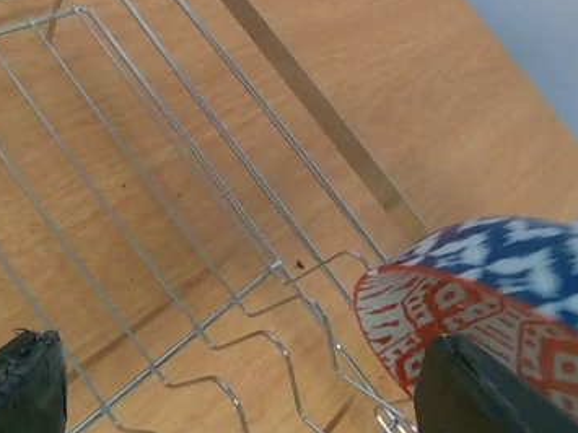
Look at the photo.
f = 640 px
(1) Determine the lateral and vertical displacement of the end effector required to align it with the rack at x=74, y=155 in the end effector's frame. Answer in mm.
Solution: left by 96 mm / down by 91 mm
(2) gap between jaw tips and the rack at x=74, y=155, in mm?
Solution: 280 mm
